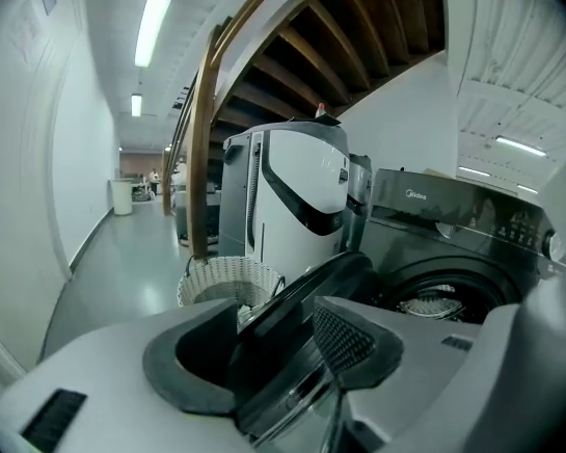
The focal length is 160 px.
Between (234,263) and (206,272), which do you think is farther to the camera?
(234,263)

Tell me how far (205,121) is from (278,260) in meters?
1.303

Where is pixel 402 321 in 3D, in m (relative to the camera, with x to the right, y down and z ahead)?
(0.051, 0.041, 0.053)

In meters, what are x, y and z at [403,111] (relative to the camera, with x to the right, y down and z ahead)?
(1.234, -1.150, 1.148)

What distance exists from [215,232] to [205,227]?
286 millimetres

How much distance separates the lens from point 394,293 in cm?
34.2

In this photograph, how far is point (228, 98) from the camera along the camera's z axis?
3.257ft

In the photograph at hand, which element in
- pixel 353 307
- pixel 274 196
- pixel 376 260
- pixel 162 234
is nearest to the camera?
pixel 353 307

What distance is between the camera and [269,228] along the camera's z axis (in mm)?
691

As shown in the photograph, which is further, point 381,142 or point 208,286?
point 381,142

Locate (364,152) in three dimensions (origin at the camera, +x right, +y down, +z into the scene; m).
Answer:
(0.892, -0.807, 1.519)

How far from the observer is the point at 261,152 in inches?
26.02

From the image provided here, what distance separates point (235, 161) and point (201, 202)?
0.695 meters

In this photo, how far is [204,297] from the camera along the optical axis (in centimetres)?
63.9

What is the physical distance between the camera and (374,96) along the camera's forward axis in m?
1.267

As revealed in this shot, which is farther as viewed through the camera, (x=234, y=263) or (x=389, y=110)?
(x=389, y=110)

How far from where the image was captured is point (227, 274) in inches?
29.78

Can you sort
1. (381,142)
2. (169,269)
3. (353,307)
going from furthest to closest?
(381,142), (169,269), (353,307)

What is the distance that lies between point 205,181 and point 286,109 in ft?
3.534

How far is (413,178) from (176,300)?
1.261m

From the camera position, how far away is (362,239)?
1.309ft

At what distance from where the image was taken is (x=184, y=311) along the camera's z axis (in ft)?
0.220
